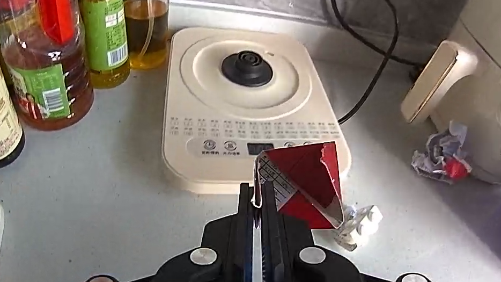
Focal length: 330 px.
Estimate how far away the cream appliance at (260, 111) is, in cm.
32.8
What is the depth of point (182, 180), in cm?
25.0
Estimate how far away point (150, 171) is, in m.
0.28
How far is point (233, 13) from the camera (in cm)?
40.9
